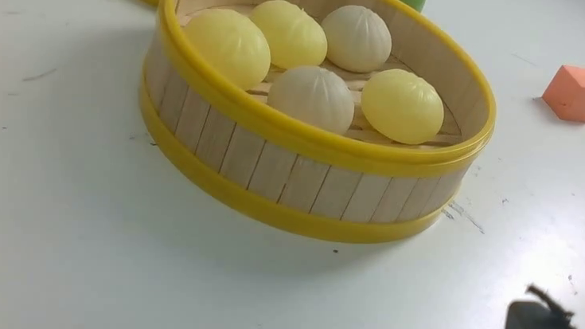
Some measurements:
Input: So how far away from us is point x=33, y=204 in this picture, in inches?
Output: 14.0 in
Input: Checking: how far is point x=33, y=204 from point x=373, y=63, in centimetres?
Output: 25.6 cm
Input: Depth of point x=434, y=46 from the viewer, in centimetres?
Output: 52.1 cm
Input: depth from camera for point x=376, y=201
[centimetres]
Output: 39.5 cm
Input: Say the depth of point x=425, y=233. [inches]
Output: 17.4 in
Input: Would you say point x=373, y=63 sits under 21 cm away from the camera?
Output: no
